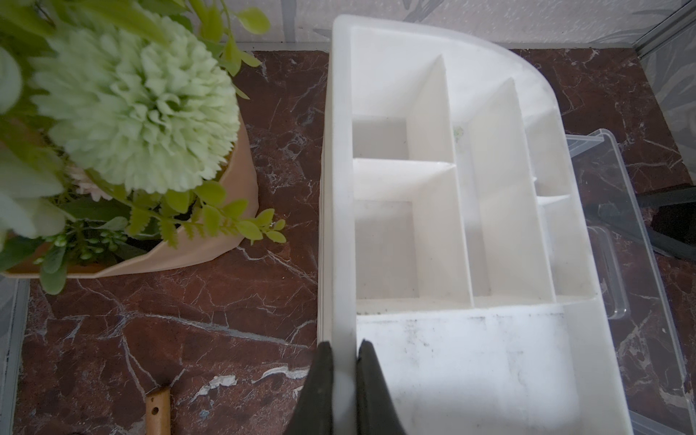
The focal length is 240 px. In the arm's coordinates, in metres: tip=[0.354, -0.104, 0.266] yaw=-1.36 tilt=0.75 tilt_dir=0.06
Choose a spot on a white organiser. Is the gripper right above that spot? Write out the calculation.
White organiser: pixel (341, 189)
Spot straight below the gripper: (347, 354)
Gap right in the picture ≈ -0.004 m
Gap up in the picture ≈ 0.059 m
Picture right, in the arm's axes = (cos(yaw), sin(yaw)) = (cos(-1.36), sin(-1.36)) = (0.209, -0.978)
Picture up, in the arm's axes = (-sin(yaw), cos(yaw)) = (0.978, 0.209)
Move = gap right × picture right + gap up × picture up = -0.004 × (0.209, -0.978) + 0.059 × (0.978, 0.209) = (0.057, 0.016) m
Goal = tip + move = (0.354, -0.104) + (0.057, 0.016) = (0.411, -0.088) m
Distance to move = √(0.057² + 0.016²) = 0.059 m
Lined up (within 0.02 m)? 0.059 ≥ 0.02, so no
